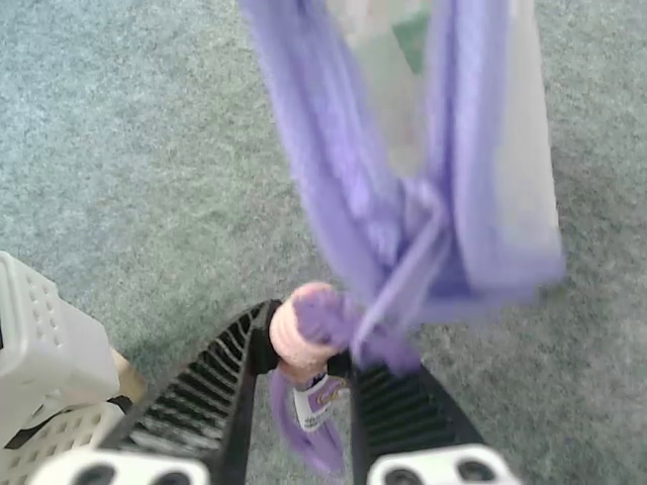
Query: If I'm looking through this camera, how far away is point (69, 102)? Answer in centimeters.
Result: roughly 36.7 cm
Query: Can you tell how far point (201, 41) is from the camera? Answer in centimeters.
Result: roughly 38.8 cm
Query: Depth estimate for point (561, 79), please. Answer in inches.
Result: roughly 12.9 in
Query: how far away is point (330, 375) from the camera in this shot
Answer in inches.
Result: roughly 4.7 in
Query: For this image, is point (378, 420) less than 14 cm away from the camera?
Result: yes
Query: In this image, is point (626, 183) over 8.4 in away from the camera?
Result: yes
